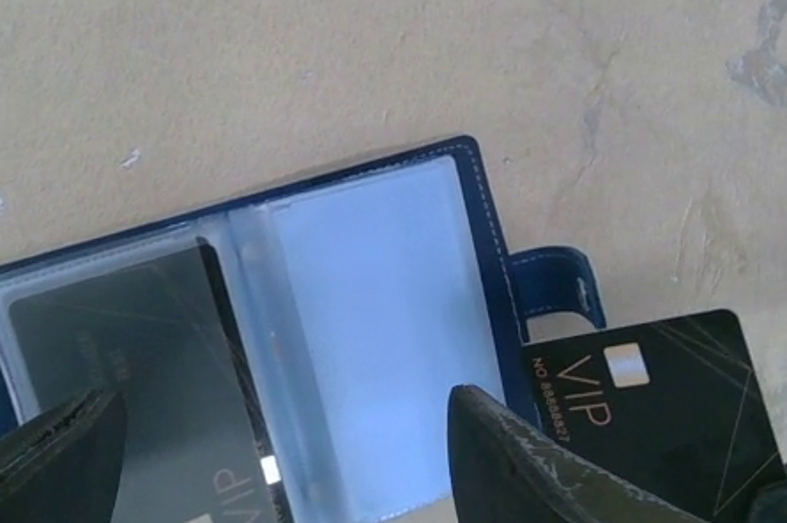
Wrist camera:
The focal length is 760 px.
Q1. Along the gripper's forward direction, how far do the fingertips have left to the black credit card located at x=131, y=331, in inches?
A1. 1.5

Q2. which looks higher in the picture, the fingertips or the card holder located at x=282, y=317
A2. the card holder located at x=282, y=317

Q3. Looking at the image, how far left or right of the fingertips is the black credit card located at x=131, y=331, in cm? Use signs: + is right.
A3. -4.0

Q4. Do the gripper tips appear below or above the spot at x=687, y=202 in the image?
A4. below

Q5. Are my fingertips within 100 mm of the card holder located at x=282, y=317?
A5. yes

